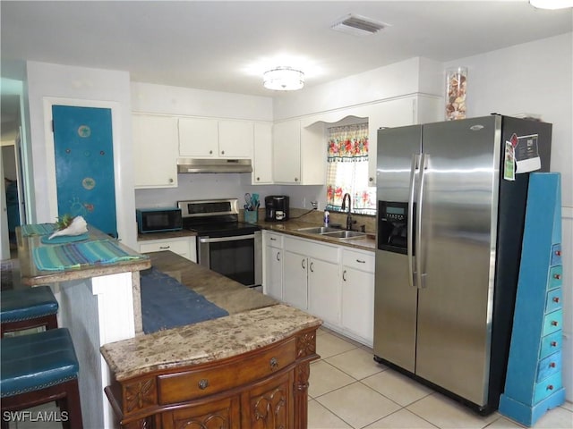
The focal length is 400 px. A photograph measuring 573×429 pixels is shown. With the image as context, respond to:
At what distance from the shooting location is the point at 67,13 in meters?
2.24

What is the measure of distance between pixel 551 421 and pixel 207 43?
3.29 meters

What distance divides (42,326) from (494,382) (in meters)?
2.77

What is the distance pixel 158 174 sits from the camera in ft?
13.6

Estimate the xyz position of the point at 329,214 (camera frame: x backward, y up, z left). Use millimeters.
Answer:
(-4492, -5, -491)

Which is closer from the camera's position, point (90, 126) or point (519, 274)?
point (519, 274)

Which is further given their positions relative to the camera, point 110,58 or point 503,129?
point 110,58

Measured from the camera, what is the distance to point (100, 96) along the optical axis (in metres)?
3.47

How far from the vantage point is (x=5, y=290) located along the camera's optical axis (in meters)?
2.34

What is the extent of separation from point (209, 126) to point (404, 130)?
238 cm

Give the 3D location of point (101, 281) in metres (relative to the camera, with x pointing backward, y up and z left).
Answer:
(-1.39, -0.24, 0.65)

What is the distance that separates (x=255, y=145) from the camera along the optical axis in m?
4.73

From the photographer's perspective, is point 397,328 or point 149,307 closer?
point 149,307

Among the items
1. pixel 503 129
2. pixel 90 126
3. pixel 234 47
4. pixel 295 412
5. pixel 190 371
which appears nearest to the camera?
pixel 190 371

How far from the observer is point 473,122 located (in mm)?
2365

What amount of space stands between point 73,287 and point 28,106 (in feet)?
6.99

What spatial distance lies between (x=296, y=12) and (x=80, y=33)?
143cm

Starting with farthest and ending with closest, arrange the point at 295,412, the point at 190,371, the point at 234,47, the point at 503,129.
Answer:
the point at 234,47 > the point at 503,129 > the point at 295,412 > the point at 190,371

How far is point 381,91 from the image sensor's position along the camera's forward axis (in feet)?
11.2

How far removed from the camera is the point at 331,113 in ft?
13.0

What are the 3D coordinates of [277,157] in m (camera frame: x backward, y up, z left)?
(-4.76, 0.68, 0.10)

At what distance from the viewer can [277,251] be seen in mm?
4387

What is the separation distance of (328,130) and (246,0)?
2.57 metres
